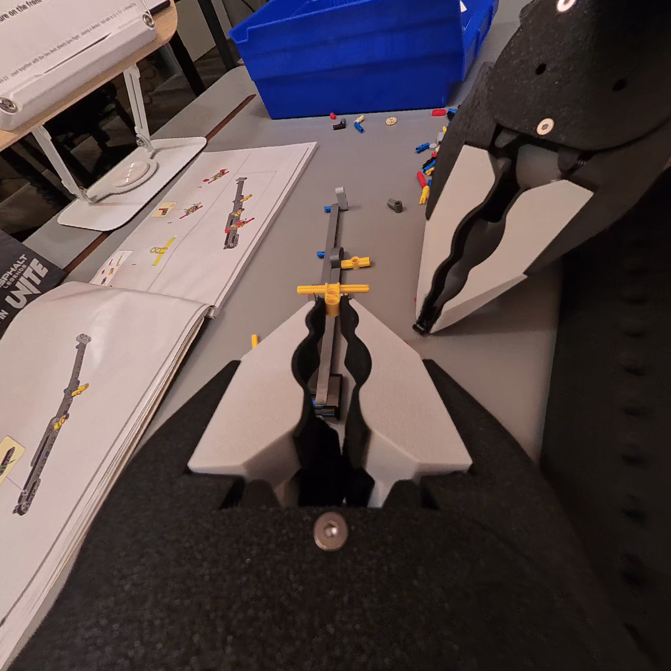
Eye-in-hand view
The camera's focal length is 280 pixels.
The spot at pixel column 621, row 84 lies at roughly 4.2 in from the camera.
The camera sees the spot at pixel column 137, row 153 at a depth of 19.3 in.
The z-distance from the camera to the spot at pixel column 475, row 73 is 14.3 in.
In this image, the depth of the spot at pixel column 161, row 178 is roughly 16.4 in.
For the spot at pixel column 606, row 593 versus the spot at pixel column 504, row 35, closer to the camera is the spot at pixel column 606, row 593.
